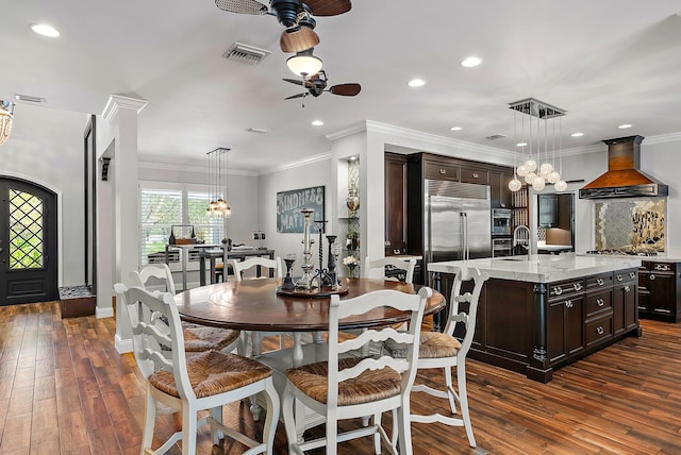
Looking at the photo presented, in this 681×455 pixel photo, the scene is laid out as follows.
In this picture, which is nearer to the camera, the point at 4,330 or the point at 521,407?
the point at 521,407

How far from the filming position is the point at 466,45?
9.80ft

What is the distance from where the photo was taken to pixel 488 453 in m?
2.23

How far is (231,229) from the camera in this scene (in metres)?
9.36

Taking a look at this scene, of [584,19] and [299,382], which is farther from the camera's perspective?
[584,19]

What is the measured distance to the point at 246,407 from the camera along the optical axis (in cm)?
283

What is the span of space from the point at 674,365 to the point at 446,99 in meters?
3.31

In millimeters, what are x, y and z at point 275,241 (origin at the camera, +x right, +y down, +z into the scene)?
(-1493, 328, 9164)

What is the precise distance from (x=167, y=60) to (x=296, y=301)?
2292mm

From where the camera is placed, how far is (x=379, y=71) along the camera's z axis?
349cm

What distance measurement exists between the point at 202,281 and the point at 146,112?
3122 mm

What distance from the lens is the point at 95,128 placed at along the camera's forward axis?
20.1ft

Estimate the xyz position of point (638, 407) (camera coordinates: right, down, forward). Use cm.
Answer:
(210, 127, 282)

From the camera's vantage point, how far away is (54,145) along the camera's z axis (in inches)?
276

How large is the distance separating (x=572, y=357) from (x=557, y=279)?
33.5 inches

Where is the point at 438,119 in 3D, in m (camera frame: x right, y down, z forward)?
(1.23, -1.34, 5.00)

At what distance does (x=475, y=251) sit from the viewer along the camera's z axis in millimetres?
6500

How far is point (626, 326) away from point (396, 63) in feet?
12.4

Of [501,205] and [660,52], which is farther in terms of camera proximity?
[501,205]

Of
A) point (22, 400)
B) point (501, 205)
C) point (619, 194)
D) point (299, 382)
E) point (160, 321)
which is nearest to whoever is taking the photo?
point (299, 382)

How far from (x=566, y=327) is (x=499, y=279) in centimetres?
70

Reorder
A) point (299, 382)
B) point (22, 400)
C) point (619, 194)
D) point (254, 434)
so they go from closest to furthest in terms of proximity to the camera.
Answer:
point (299, 382) → point (254, 434) → point (22, 400) → point (619, 194)

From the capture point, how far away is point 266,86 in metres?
3.87
